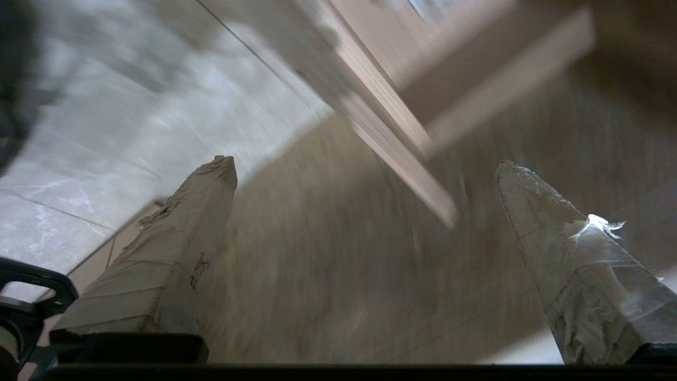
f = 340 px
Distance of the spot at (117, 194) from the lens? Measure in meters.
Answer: About 0.794 meters
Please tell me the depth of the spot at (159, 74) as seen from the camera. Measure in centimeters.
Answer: About 61.9 centimeters
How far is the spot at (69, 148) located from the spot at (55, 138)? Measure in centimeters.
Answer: About 2.9 centimeters
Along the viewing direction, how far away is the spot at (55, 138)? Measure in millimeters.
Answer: About 669 millimeters
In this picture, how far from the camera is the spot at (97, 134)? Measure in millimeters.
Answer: About 678 millimeters
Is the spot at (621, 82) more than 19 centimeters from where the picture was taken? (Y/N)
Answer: Y
